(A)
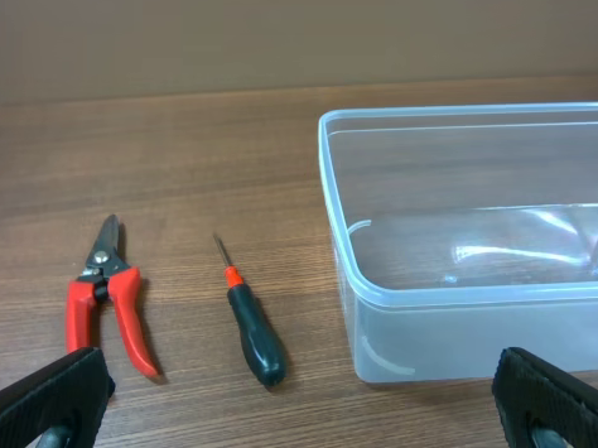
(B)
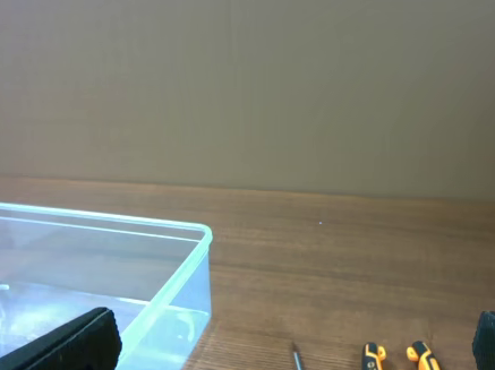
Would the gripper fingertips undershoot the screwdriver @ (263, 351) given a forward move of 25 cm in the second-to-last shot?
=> No.
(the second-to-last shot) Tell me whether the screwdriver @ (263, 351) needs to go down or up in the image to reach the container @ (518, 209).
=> Up.
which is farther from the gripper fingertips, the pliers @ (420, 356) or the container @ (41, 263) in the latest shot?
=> The container.
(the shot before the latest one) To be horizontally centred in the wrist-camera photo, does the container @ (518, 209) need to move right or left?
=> Left.
